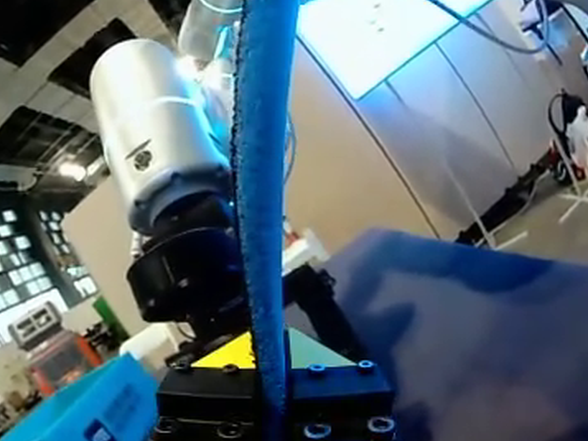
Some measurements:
Is the camera more than 0.96 meters away from point (567, 92)? Return JSON. -> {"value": true}
Work out how far point (223, 328) is from the camera's viewpoint. I need it in m. Return JSON. -> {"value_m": 0.23}
Give the 3D distance separating point (366, 76) and point (94, 234). I need it in m. Return JSON. -> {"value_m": 2.21}
What distance separates point (366, 76) from the camera, in m? Return JSON. -> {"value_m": 1.75}
Along the viewing direction, how far away is point (518, 292), in m? Return JSON. -> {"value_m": 0.31}
What's the depth of point (499, 376) in this frame, in m? Return JSON. -> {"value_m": 0.23}
I need to know which is nearer the camera, point (348, 63) or point (94, 234). Return JSON. -> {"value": "point (348, 63)"}
